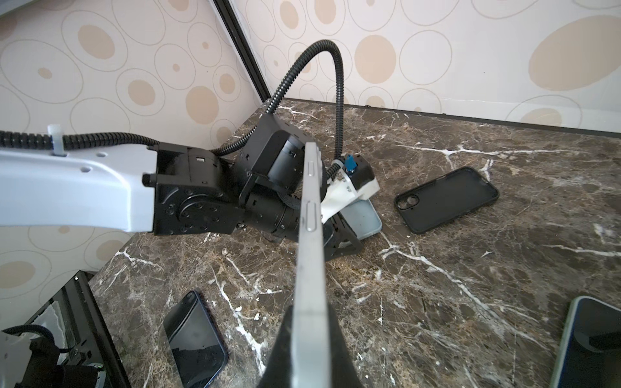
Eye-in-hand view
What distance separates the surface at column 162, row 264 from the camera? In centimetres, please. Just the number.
48
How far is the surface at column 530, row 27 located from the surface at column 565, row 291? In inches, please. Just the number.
14
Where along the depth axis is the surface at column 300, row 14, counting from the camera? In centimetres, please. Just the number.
54
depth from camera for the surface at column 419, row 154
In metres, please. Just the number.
0.44
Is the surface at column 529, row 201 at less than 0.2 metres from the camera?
no
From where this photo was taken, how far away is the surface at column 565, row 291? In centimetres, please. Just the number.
26
